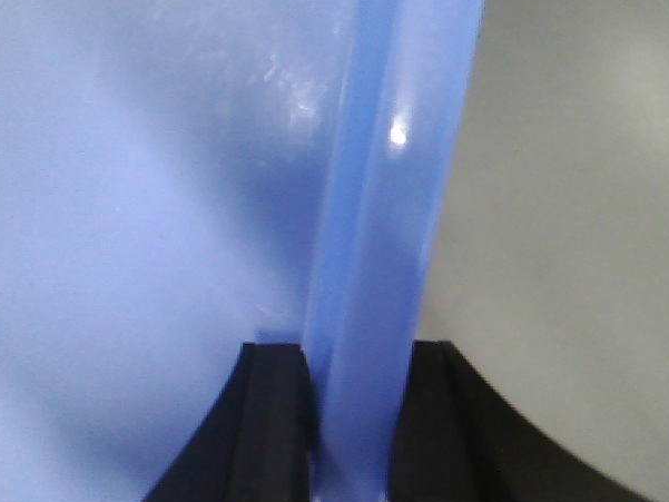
d(the surface at <150, 499>, the surface at <240, 385>) ... 2.9 centimetres
distance from camera to the surface at <150, 499> ... 7.0 centimetres
less depth (the surface at <240, 385> vs the surface at <215, 40>) ... the surface at <240, 385>
the surface at <67, 269> observed depth ... 13.3 centimetres
real distance the surface at <67, 269> to the surface at <248, 233> ... 4.4 centimetres
camera-to-surface at <150, 363> distance ... 13.9 centimetres
the surface at <267, 30> / the surface at <215, 40> distance ... 1.2 centimetres
